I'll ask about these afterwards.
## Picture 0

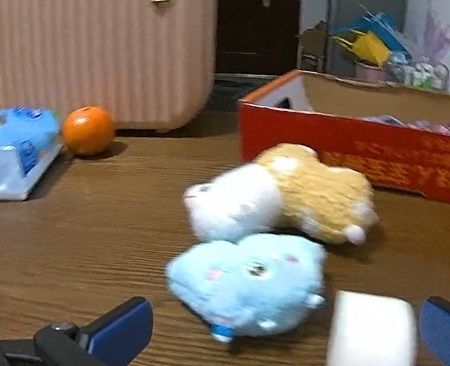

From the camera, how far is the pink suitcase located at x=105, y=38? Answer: 49.2 centimetres
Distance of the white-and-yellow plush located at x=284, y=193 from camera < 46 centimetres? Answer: yes
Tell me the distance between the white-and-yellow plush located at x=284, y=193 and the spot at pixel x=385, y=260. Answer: 9.0 centimetres
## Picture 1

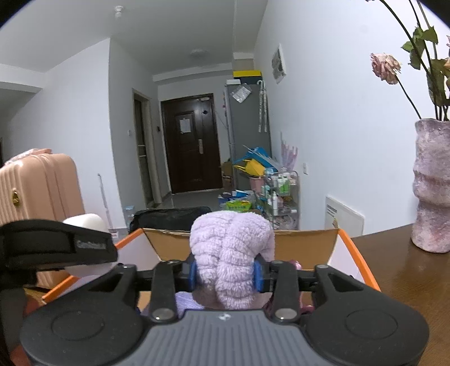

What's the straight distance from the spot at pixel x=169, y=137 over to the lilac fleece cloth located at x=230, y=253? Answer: 466.5 centimetres
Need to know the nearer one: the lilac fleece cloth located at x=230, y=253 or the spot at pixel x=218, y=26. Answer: the lilac fleece cloth located at x=230, y=253
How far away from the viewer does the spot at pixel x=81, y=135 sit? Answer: 215.8 centimetres
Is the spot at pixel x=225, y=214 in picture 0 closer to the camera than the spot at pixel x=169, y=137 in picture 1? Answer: yes
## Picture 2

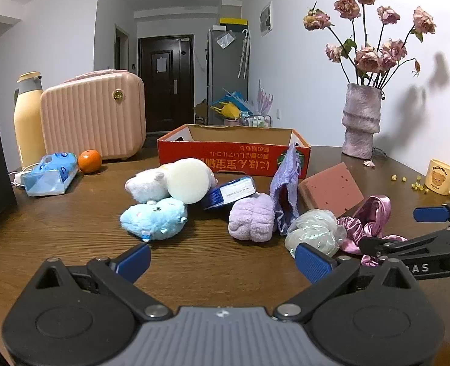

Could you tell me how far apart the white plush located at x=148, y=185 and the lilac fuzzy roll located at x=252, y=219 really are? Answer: 14.4 centimetres
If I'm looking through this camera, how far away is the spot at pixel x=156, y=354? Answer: 4.0 centimetres
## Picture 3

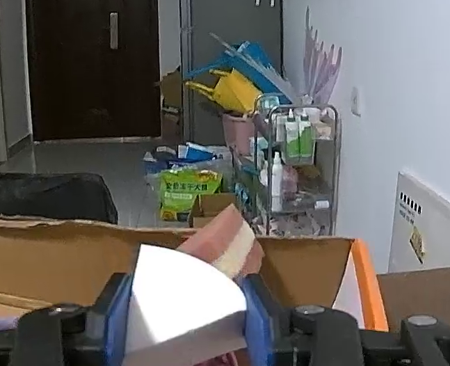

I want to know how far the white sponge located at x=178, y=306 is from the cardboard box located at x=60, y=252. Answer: 20.9 centimetres
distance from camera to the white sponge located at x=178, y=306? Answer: 13.4 centimetres
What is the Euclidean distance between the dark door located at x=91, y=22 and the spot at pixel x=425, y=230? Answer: 387.7 centimetres
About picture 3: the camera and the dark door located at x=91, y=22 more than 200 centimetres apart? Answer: yes
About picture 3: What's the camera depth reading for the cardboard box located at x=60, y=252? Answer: 32.1 centimetres
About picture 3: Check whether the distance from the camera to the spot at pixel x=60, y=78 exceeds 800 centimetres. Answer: no
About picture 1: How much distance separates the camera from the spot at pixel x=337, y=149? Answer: 103.3 centimetres
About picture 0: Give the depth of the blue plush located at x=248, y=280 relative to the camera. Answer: 21.6 centimetres
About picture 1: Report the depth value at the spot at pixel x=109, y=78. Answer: 204.6 centimetres
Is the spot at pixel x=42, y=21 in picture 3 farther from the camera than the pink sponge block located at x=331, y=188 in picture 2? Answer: yes
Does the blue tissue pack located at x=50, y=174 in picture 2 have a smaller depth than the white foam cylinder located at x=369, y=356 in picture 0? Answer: no
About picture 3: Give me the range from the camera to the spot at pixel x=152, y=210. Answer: 284.5 centimetres
